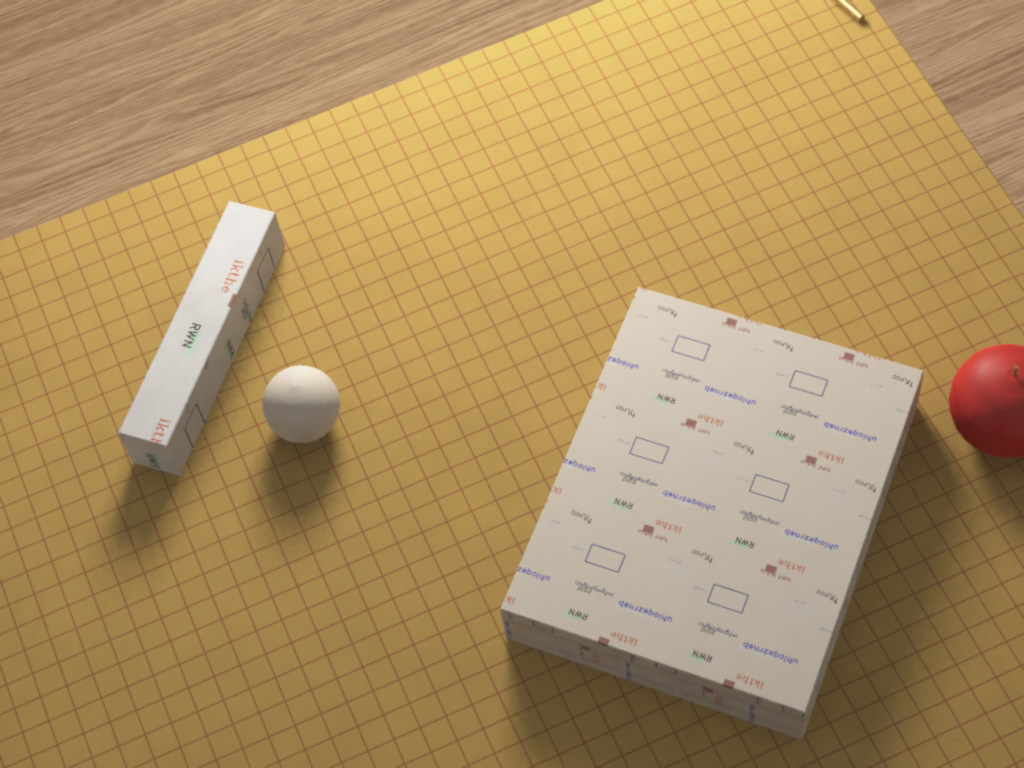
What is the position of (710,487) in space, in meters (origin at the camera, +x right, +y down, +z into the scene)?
(0.131, 0.068, 1.368)

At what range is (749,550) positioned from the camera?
4.409 ft

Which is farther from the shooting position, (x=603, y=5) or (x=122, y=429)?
(x=603, y=5)

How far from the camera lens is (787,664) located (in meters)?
1.303

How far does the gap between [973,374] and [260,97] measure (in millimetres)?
1299

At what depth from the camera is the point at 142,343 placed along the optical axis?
1516mm

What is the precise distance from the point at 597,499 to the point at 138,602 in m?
0.323

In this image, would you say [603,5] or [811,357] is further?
[603,5]

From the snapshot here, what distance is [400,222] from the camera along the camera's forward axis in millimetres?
1552

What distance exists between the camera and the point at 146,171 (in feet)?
7.988

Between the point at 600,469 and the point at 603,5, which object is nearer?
the point at 600,469

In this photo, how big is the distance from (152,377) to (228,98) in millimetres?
1089

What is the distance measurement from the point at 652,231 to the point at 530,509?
24.3 cm

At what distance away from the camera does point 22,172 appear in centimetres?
244.8

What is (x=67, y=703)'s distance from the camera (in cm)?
138.1

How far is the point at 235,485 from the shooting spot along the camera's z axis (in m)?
1.452

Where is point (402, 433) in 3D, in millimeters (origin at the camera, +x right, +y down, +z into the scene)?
(-77, 35, 1462)
